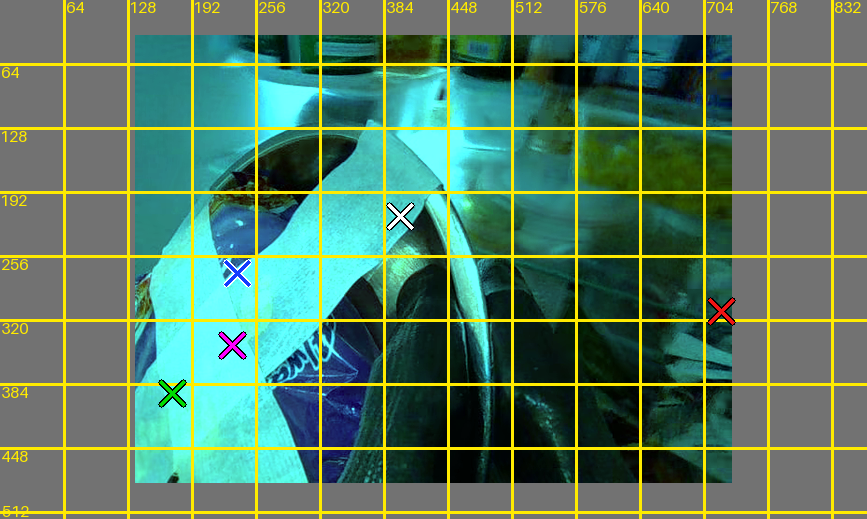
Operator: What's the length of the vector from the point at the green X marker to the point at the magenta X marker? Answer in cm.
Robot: 2.9
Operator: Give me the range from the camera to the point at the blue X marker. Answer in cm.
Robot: 11.7
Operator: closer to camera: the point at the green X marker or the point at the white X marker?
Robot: point at the white X marker
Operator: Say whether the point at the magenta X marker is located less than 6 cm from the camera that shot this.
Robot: no
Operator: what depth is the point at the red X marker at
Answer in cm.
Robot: 28.9
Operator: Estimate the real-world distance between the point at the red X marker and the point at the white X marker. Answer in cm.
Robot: 31.0
